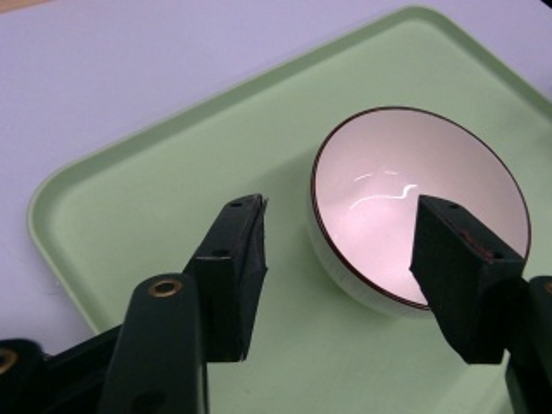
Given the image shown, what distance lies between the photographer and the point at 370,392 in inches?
9.64

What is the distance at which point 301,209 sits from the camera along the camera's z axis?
0.954ft

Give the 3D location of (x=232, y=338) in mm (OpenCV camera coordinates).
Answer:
(-9, 29, 83)

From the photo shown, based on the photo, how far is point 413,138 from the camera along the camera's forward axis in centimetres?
24.6

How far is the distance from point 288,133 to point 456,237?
0.823 ft

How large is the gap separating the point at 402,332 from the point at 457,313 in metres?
0.196

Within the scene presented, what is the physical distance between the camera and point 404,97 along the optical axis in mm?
357

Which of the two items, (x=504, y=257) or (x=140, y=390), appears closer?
(x=140, y=390)

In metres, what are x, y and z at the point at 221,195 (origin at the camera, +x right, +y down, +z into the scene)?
(-0.041, -0.009, 0.292)

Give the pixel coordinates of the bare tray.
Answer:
(154, 173)

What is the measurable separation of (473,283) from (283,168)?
237 mm

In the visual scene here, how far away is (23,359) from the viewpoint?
0.062 m

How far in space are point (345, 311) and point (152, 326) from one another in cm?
21.9

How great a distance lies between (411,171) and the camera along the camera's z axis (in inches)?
9.71

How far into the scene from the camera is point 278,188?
0.976ft

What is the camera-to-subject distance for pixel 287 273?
0.891 feet

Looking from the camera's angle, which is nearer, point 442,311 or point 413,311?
point 442,311

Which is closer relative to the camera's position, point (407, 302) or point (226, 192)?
point (407, 302)

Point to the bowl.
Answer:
(378, 218)
